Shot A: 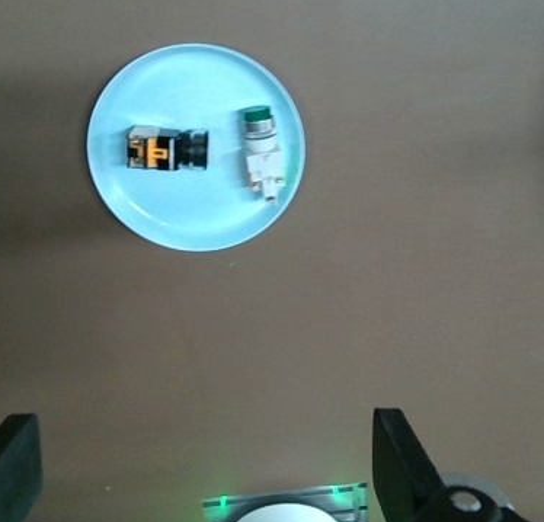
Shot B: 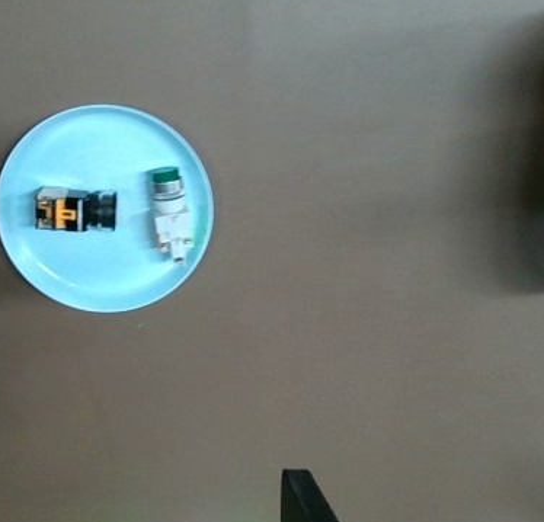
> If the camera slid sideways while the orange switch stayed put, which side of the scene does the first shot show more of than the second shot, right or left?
left
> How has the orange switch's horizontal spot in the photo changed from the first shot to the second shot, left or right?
left
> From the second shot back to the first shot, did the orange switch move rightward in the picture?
yes
